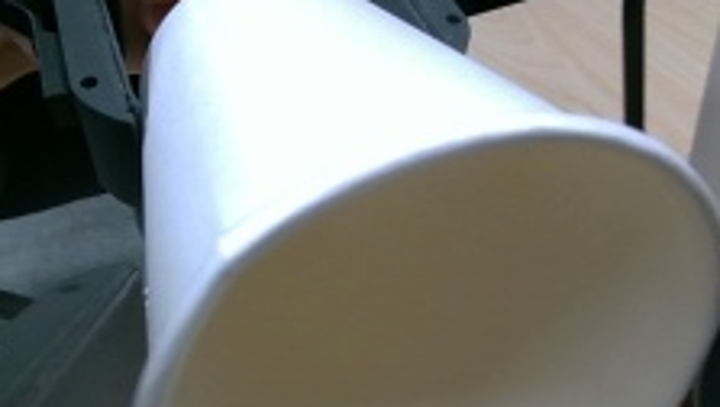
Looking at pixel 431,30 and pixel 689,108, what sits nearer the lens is pixel 431,30.
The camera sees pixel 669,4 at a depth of 45.8 centimeters.
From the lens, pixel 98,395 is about 6.9 centimeters away.
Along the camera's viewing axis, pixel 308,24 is 9.9 centimeters out.
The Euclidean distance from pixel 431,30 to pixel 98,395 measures 9.4 centimeters.
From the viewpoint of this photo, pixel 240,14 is 11.0 centimeters away.
